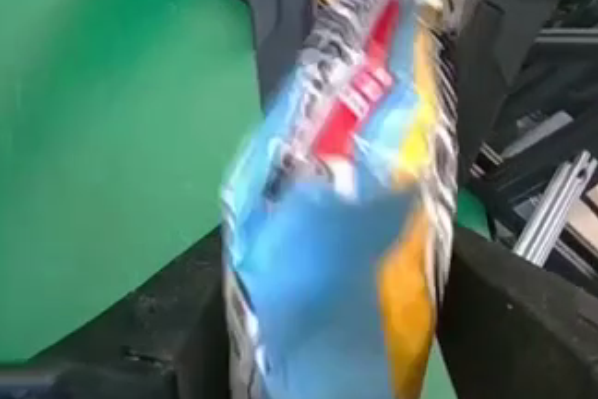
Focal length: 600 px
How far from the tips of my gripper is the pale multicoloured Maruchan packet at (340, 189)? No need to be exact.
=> Around 4 centimeters.
